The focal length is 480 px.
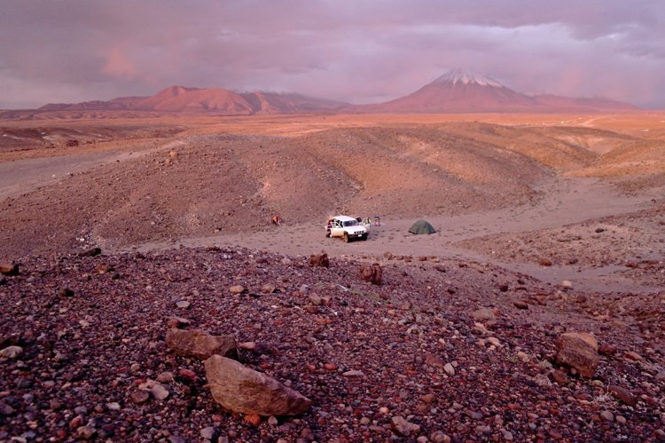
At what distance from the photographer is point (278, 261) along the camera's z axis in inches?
447

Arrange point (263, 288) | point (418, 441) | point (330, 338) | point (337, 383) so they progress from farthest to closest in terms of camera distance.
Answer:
point (263, 288), point (330, 338), point (337, 383), point (418, 441)

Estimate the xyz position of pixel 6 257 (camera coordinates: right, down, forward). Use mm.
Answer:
(-13337, 1452, 19719)

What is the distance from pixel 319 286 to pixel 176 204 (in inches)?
757

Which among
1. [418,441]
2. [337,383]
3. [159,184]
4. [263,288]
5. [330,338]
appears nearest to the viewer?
[418,441]

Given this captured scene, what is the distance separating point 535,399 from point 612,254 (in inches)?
527

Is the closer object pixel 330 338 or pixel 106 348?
pixel 106 348

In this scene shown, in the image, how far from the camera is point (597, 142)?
2263 inches

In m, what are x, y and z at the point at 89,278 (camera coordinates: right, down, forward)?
(-4.25, 0.99, 8.41)

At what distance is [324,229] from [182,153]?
1400cm

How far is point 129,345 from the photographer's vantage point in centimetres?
569

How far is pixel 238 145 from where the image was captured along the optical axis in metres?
37.1

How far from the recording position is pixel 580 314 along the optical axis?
11305mm

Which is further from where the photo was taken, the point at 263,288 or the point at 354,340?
the point at 263,288

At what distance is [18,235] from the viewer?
71.4 feet

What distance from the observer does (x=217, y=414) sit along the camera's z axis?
4629 mm

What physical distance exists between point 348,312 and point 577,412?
349cm

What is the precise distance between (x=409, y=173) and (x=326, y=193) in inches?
254

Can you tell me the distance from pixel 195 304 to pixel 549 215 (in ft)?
79.9

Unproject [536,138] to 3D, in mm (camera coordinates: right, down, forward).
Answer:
(23306, -9403, 54938)

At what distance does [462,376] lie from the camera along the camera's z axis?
6082 mm

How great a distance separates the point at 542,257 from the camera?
1741 cm

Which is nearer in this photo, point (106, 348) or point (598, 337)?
point (106, 348)
